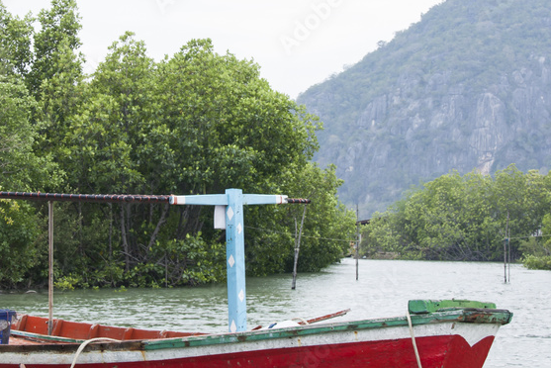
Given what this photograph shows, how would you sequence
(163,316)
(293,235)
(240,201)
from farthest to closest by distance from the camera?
(293,235) > (163,316) > (240,201)

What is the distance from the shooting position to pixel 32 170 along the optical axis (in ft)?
124

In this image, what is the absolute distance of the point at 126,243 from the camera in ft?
145

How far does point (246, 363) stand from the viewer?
414 inches

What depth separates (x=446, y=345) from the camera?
32.5ft

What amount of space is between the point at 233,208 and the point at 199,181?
3233 centimetres

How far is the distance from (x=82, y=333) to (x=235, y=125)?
106ft

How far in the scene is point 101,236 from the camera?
143 ft

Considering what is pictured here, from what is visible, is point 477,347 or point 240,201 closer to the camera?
point 477,347

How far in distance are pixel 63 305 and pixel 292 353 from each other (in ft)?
78.8

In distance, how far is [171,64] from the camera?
47.3m

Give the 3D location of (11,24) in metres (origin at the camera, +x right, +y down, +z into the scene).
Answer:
(-15.26, -9.23, 46.03)

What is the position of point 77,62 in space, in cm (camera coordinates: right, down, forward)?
(-1145, -701, 4624)

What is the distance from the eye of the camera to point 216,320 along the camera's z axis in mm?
26751

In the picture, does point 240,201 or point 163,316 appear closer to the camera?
point 240,201

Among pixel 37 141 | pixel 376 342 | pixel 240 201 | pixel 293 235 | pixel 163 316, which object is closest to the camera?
pixel 376 342

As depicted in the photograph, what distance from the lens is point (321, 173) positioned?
64.7 meters

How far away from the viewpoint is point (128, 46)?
4548cm

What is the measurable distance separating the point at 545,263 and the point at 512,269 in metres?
3.16

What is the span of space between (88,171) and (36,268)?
595 centimetres

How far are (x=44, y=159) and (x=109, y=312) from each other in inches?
482

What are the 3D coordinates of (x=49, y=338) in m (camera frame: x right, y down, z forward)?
(-3.84, 2.63, 13.78)

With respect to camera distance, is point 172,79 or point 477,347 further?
point 172,79
